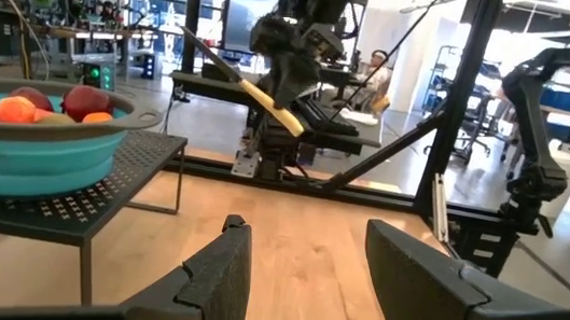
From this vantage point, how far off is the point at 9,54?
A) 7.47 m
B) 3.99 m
B)

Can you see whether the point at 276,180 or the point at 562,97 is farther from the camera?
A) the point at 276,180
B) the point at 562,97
B)

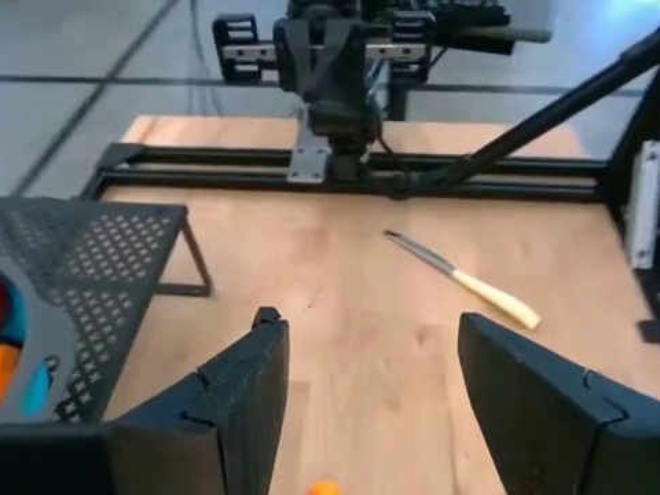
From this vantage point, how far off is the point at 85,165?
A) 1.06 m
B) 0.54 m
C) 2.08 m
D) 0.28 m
C)

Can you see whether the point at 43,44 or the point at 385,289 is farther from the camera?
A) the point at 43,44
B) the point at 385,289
A)

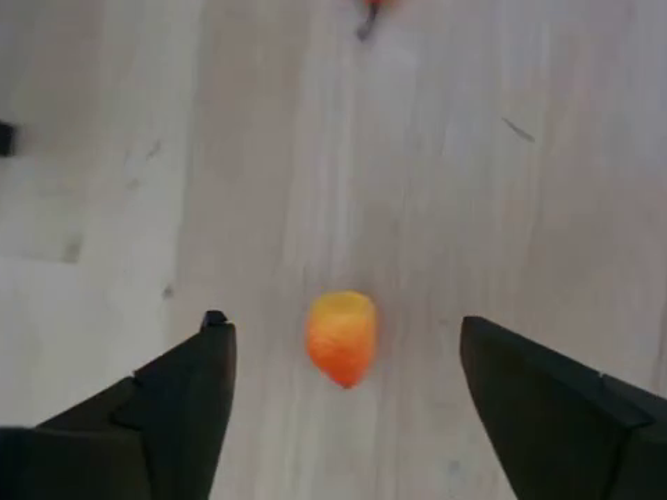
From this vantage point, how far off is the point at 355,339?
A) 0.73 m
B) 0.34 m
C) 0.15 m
C)

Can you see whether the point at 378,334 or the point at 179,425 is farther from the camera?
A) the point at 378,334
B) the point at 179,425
A)

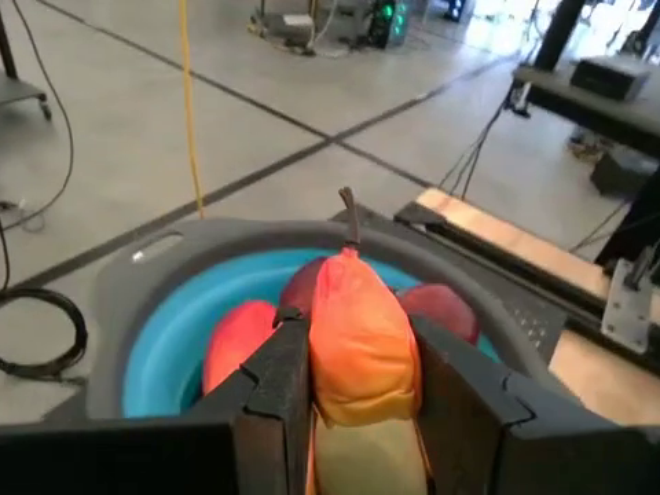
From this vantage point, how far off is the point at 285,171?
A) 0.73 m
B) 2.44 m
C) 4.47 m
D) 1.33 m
B)

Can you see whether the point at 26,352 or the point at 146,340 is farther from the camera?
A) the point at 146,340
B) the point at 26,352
B)

